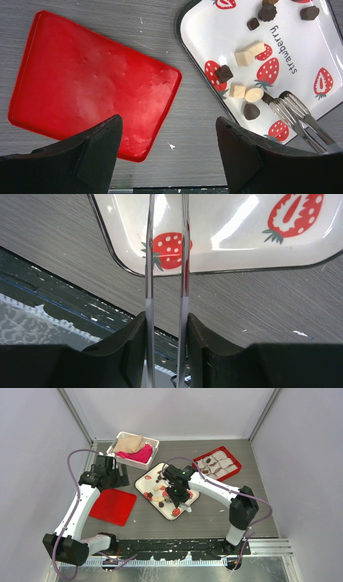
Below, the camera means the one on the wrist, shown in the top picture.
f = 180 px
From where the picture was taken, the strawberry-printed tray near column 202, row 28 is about 30.8 centimeters away.
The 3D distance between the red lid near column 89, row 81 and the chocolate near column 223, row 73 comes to 24.1 centimeters.
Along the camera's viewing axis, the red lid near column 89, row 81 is 30.4 centimeters out.
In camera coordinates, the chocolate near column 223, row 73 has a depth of 32.1 centimeters.
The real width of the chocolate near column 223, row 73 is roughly 2.7 centimeters.
